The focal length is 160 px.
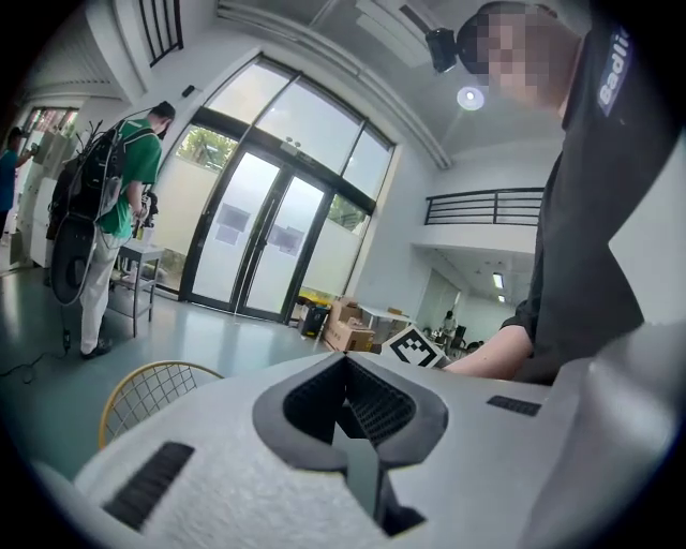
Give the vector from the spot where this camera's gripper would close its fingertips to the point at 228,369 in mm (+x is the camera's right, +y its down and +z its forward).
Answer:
(-972, 747, 977)

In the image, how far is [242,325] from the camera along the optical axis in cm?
187.9

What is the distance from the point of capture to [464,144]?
8.409 ft

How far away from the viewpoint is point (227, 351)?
1.296 meters

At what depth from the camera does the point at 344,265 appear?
9.657 ft

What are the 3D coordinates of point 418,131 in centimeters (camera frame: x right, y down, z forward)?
(159.4, -303.7, 257.1)

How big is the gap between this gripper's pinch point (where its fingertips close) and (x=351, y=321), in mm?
2297

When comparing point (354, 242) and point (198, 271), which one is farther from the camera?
point (354, 242)

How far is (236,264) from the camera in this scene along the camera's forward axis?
6.624 ft

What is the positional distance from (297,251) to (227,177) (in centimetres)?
146.8

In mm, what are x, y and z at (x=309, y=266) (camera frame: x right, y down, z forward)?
(-548, -135, 2588)

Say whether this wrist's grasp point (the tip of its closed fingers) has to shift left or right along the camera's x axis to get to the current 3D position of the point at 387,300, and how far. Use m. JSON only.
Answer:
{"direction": "right", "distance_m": 0.925}

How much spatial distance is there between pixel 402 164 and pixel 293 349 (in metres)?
3.892

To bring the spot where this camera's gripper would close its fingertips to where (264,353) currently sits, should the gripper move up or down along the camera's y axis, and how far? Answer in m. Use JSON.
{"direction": "down", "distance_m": 0.788}

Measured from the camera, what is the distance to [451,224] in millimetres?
2717

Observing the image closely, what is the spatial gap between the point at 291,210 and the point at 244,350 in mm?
1945

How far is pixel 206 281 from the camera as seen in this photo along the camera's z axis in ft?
6.019

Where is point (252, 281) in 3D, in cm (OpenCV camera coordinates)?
(-130.2, 9.6, 215.4)

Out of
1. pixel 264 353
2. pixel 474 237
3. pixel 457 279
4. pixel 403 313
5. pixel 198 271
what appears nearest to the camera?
pixel 264 353

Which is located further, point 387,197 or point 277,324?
point 387,197

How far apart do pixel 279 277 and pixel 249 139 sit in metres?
2.090

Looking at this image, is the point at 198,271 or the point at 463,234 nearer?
the point at 198,271

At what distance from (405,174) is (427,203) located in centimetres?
90.5

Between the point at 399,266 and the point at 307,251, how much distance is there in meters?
1.948

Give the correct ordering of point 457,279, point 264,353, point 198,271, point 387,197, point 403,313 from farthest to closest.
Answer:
1. point 457,279
2. point 403,313
3. point 387,197
4. point 198,271
5. point 264,353

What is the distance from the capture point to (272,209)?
2126 mm

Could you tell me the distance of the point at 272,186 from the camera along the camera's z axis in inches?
81.14
